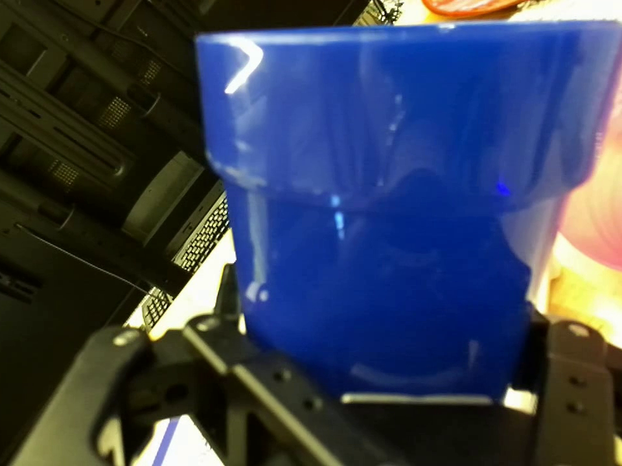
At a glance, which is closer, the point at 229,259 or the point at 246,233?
the point at 246,233

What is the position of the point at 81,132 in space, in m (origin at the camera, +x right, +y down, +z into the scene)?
(-0.399, -0.175, 0.796)

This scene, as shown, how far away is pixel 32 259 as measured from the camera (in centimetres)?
87.2

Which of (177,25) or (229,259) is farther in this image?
(177,25)

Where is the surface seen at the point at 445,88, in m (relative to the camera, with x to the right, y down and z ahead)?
(0.021, -0.023, 0.076)

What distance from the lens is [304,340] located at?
0.11m

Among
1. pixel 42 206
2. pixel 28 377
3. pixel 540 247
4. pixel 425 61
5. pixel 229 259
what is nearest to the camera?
pixel 425 61

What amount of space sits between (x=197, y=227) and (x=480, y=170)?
1030mm

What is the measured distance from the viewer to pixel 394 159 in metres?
0.08

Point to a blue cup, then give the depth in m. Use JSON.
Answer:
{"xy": [394, 162], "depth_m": 0.083}

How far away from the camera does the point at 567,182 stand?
9.2 cm

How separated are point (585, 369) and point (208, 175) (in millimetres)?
942

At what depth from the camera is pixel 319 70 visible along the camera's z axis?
0.08m

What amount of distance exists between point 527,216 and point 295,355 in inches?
2.31

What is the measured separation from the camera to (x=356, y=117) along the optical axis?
3.16 inches

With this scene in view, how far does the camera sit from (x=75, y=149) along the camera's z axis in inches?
31.49

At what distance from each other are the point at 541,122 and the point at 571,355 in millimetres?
57

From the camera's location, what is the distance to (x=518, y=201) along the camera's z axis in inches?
3.53
